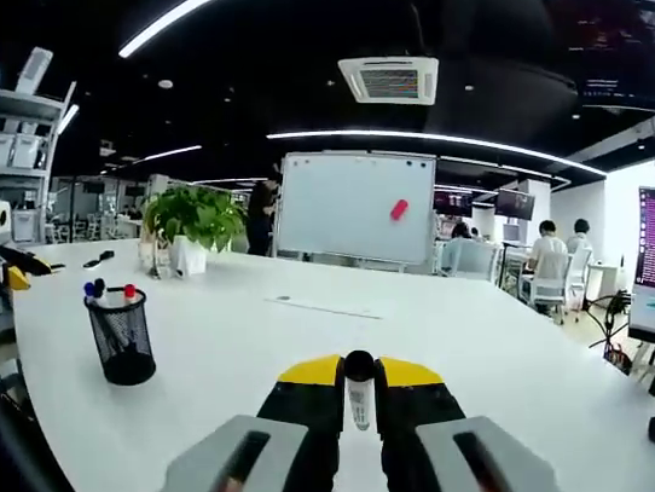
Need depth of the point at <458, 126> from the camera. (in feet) 10.7
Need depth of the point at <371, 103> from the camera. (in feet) 10.1
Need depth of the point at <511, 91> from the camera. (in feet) 6.5
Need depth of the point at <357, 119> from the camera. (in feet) 11.7
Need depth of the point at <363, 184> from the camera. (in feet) 4.6
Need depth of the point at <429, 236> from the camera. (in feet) 4.3
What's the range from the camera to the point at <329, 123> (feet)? 12.6
